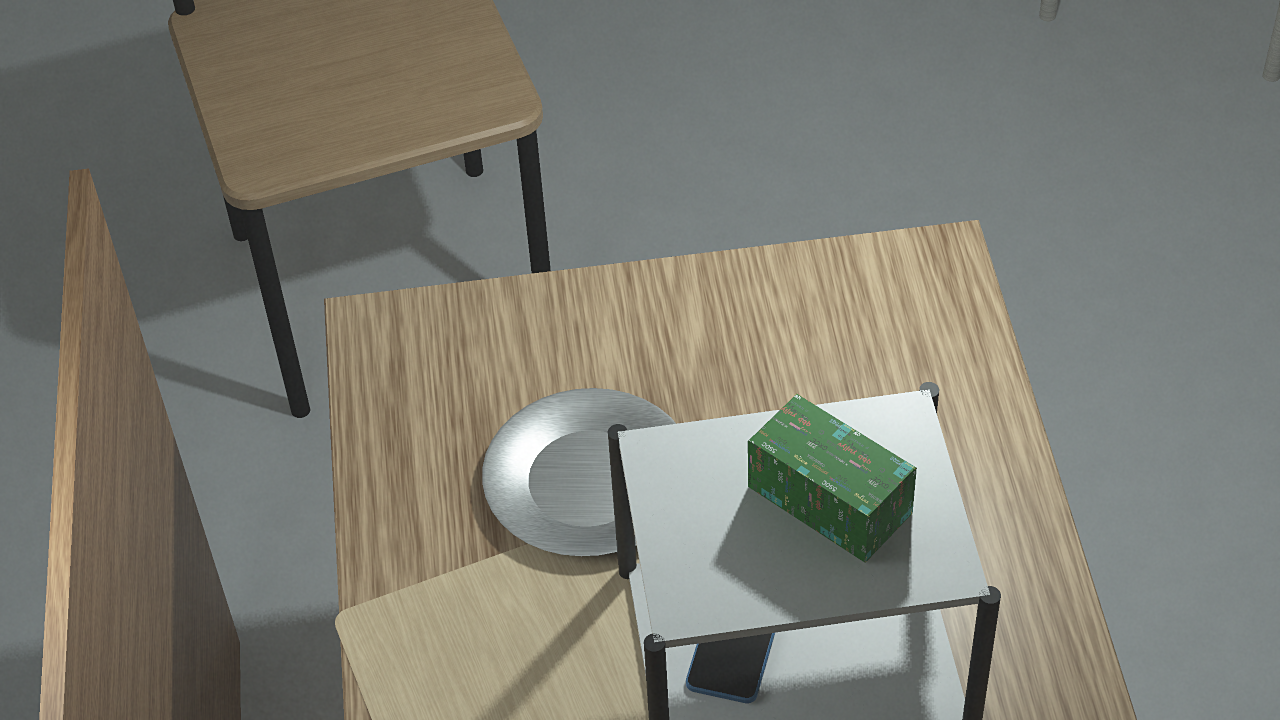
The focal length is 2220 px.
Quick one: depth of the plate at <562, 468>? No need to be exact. 2.3 m
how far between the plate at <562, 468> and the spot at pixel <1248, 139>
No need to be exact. 1.7 m
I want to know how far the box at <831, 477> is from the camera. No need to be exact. 1.9 m
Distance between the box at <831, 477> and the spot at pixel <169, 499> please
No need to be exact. 0.9 m
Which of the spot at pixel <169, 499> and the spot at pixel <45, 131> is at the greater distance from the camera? the spot at pixel <45, 131>
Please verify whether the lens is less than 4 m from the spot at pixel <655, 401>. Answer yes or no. yes
